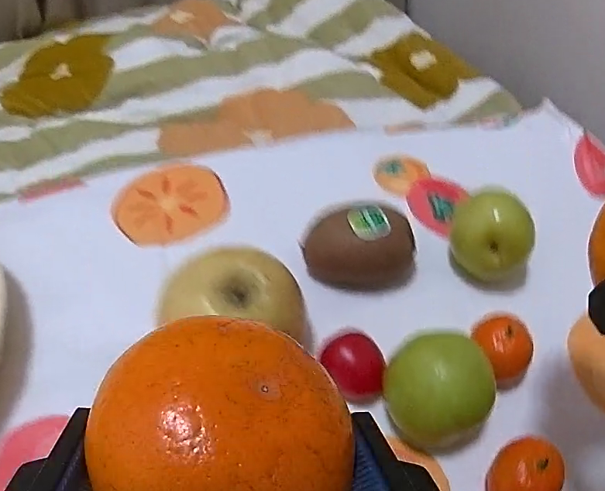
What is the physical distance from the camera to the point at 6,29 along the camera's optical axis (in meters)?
0.948

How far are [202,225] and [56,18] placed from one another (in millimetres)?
1080

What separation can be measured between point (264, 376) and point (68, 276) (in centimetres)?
23.3

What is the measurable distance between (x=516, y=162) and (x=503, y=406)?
22.5 cm

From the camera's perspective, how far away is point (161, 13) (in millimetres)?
1033

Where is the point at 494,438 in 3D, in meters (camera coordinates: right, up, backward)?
(0.101, -0.094, -0.215)

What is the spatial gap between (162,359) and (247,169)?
0.276 meters

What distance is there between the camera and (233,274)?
20.8 cm

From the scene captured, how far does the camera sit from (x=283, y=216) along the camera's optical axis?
12.50 inches

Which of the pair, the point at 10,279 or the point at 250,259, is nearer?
the point at 250,259

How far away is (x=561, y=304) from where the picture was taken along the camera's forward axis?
0.901 feet

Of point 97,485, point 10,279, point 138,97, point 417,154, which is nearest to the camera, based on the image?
point 97,485

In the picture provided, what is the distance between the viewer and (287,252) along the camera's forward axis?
0.967 ft

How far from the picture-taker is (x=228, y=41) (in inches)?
33.85

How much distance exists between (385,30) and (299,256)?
0.787 meters

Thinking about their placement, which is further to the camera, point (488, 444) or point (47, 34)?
point (47, 34)

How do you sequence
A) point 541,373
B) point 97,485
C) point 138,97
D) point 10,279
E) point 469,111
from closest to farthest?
point 97,485
point 541,373
point 10,279
point 469,111
point 138,97

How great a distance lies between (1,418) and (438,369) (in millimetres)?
223

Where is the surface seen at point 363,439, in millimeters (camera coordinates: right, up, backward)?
(15, -43, -100)

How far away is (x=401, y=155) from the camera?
36.9cm

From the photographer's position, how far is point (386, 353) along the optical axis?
248 mm

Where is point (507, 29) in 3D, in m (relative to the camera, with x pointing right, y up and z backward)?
(0.490, 0.503, -0.955)

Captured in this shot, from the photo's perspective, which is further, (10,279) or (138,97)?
(138,97)
